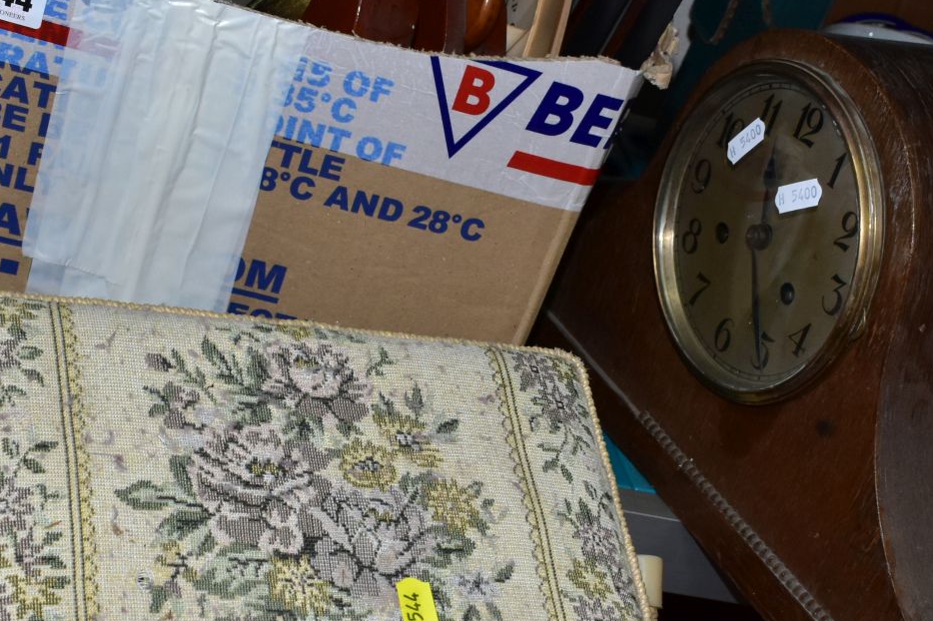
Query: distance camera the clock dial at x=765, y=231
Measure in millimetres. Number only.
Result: 805
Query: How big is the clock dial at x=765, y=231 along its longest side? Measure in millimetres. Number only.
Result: 148
